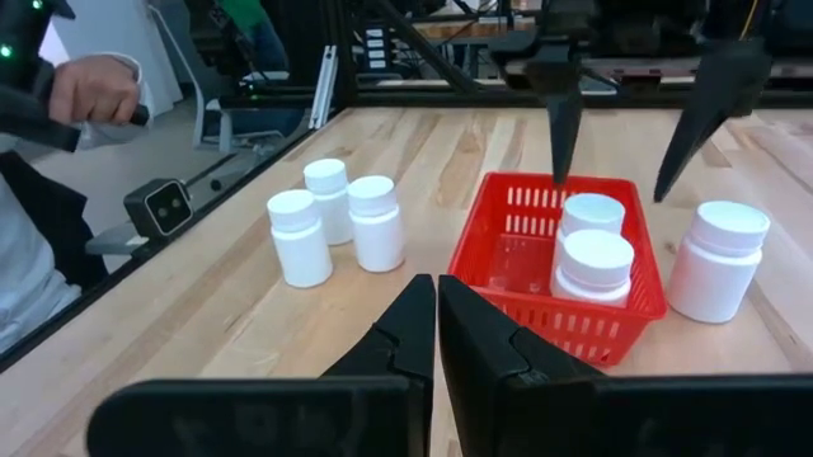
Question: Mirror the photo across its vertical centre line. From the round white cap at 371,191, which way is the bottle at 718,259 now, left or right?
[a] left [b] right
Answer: a

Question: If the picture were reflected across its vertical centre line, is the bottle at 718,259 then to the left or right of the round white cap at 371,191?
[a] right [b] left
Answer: b

